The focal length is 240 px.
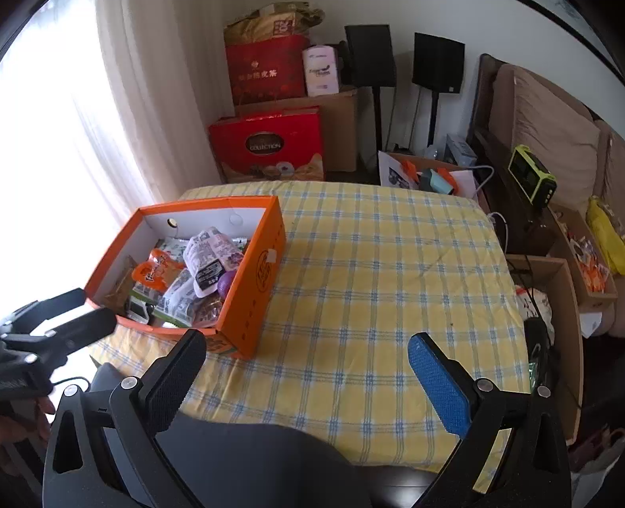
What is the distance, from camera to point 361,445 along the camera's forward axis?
15.5 centimetres

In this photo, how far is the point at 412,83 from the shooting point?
748mm

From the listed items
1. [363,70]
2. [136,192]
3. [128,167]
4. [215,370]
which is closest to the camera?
[215,370]

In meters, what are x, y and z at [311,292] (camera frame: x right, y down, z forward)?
(-0.002, 0.044, 0.272)

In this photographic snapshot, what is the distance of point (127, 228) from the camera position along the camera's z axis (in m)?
0.293

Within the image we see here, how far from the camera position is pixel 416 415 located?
0.169 m

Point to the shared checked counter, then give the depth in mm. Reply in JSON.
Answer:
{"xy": [393, 283], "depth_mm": 269}

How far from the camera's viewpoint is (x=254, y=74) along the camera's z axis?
0.559 meters

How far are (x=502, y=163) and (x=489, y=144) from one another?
19.8 cm

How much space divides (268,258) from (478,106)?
1.058m

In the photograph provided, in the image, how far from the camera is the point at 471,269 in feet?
0.884

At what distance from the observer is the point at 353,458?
0.149m

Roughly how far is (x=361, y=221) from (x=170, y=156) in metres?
0.421

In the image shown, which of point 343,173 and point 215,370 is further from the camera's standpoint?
point 343,173

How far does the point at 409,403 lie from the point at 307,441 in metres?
0.101

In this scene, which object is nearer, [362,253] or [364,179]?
[362,253]

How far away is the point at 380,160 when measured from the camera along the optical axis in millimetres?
676

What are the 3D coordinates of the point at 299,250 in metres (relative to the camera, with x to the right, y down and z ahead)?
(-0.017, -0.005, 0.318)
